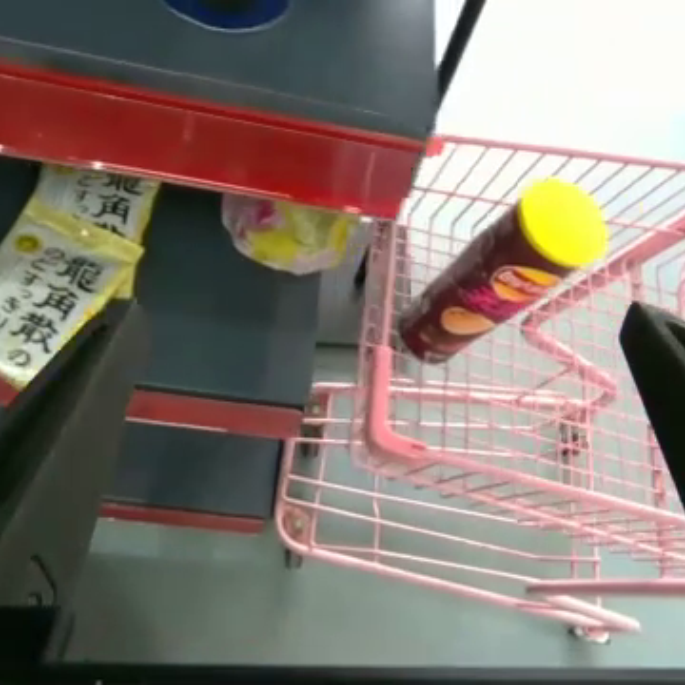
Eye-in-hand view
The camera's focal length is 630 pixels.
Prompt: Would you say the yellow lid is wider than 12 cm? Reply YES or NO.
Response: NO

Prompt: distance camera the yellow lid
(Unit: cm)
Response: ~42 cm

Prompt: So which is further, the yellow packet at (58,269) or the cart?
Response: the cart

